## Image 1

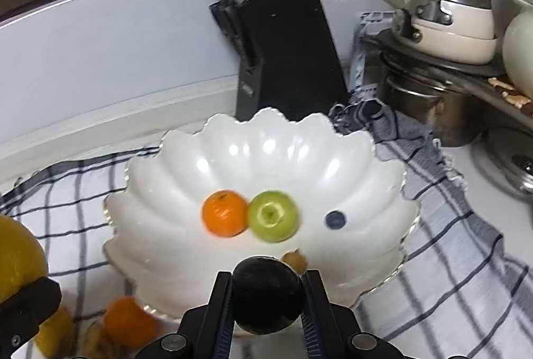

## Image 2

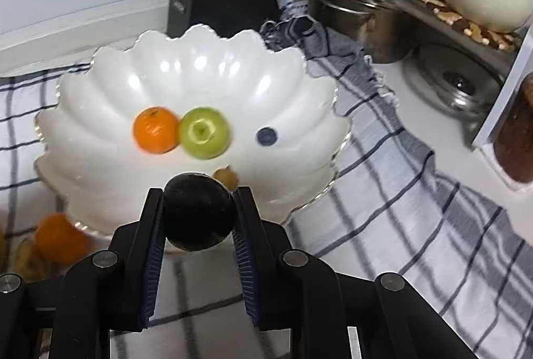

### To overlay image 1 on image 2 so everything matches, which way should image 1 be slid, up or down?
up

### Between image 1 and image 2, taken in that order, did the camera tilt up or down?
down

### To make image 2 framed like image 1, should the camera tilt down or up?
up

